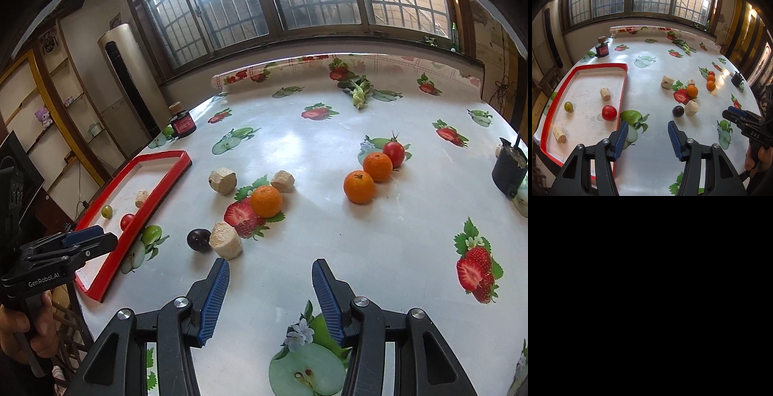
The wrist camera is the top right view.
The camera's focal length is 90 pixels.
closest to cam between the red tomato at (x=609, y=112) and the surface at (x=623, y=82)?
red tomato at (x=609, y=112)
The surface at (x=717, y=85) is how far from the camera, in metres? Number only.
0.30
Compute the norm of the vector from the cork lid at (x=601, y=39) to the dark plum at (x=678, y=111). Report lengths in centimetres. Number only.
38
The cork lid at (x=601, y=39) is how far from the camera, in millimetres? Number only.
290
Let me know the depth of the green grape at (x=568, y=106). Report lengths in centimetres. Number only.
17
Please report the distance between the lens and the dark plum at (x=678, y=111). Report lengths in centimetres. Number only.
19
